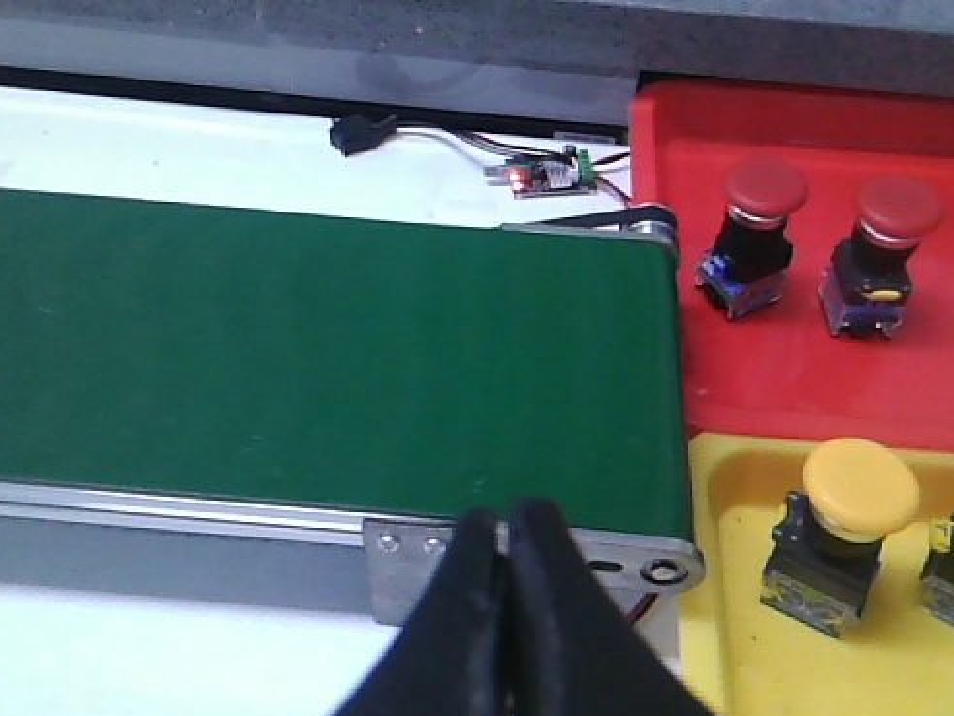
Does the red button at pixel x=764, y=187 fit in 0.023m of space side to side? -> No
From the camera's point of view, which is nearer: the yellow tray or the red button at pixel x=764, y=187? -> yellow tray
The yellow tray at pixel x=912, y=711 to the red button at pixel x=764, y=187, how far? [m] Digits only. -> 0.217
